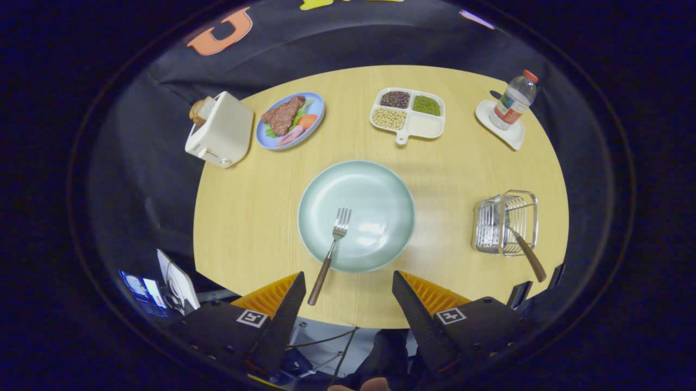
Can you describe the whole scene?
A light wooden table with rounded edges holds a toaster, a plate of food, a divided dish of beans, a bottle, a wire basket and a large pale green plate with a fork on it. Two black and orange gripper fingers reach in from the bottom of the view. Dark fabric hangs behind the table with colourful letter shapes on it.
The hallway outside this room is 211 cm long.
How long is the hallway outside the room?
The hallway is 211 cm long.
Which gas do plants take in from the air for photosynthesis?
Plants take in carbon dioxide for photosynthesis.
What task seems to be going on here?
Setting or clearing a dining table
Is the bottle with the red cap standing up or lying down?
Standing upright
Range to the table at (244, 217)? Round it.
35 centimetres
